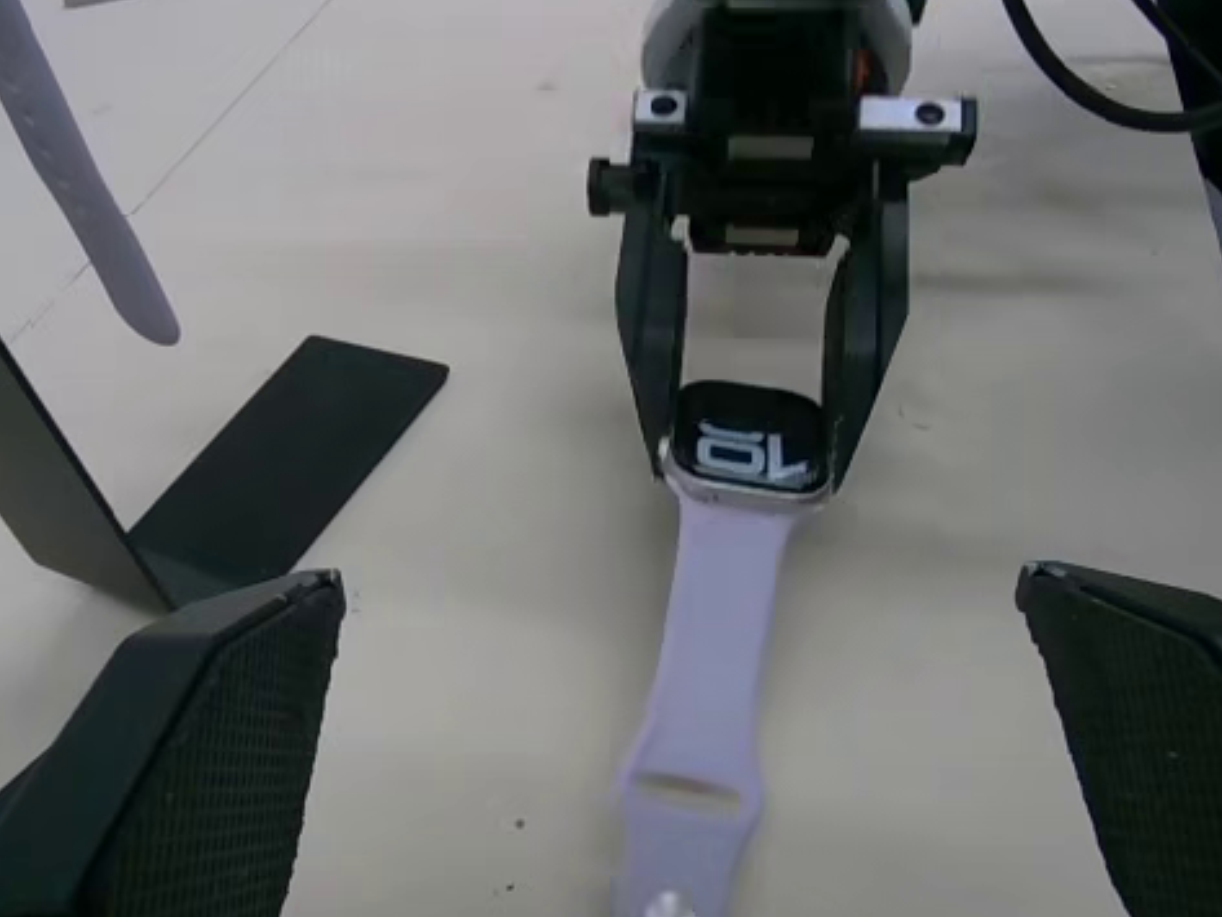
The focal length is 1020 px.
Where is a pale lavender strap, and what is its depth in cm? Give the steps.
Position in the image: (693, 794)
Edge pixels: (641, 733), (756, 753)
Apparent size = √((756 - 641)² + (753 - 733)²) = 117 px
Real size ≈ 2.6 cm
Depth = focal length · real size / apparent size = 1020 · 2.6 / 117 = 22.7 cm
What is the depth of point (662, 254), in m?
0.241
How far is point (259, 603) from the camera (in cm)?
8.6
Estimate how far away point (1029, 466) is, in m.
0.269
